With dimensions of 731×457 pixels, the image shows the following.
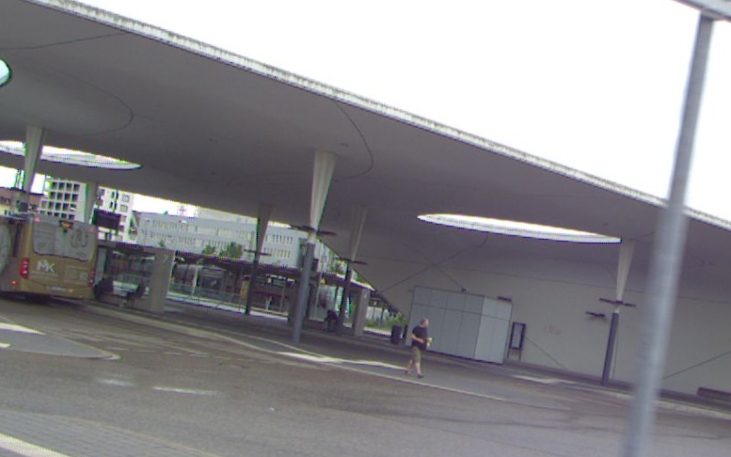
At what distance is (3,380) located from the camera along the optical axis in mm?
14013

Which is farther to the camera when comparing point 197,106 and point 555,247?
point 555,247

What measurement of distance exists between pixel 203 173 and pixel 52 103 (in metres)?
10.8

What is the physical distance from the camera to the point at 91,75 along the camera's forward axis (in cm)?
3124

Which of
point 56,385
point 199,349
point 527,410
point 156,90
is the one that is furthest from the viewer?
point 156,90

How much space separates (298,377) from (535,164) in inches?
539

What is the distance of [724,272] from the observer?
4434cm

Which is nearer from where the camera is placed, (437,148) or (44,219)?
(437,148)

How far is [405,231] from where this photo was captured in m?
57.1

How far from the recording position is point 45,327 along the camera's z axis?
83.2ft

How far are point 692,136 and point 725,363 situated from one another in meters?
47.4

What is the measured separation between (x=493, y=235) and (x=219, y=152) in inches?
708

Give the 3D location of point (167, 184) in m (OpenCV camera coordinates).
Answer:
(-11.19, -2.25, 60.00)

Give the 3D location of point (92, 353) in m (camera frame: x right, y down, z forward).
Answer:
(-5.20, 2.44, 19.76)

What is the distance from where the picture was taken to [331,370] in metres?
25.0

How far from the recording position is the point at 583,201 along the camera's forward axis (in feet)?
114

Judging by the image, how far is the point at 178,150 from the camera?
43.8 metres

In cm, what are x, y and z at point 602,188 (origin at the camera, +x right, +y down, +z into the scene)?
(846, -148, 3304)

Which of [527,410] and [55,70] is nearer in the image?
[527,410]

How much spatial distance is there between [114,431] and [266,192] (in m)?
42.7

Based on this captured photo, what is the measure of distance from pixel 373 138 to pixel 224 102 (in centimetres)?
462

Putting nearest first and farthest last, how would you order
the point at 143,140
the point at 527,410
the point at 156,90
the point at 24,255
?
the point at 527,410, the point at 156,90, the point at 24,255, the point at 143,140

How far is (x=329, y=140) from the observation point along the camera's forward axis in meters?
32.9
